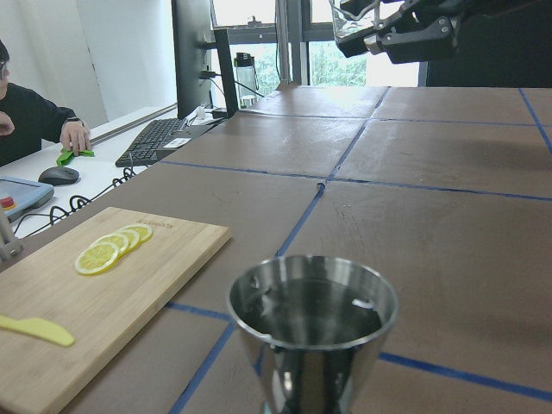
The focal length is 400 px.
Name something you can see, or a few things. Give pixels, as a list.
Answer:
- windows (250,34)

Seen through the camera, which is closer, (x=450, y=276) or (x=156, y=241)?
(x=450, y=276)

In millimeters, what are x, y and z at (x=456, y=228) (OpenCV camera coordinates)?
(260, 28, 579)

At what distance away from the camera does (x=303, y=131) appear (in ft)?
3.37

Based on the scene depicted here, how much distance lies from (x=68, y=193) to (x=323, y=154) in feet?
2.18

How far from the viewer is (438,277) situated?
1.599 ft

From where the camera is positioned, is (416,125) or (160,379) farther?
(416,125)

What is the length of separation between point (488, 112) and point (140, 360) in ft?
3.41

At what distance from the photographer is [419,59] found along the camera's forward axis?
1.163 feet

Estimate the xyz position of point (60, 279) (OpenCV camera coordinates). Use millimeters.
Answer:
(-273, 88, 507)

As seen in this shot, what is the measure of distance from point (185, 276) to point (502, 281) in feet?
1.25

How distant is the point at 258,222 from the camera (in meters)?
0.64

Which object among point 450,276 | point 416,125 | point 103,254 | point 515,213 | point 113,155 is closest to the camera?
point 450,276

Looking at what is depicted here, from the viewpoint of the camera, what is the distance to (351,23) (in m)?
0.38

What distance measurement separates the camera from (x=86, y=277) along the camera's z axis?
0.51 m

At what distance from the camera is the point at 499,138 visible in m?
0.88

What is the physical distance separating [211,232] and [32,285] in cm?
23.5

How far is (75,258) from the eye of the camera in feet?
1.79
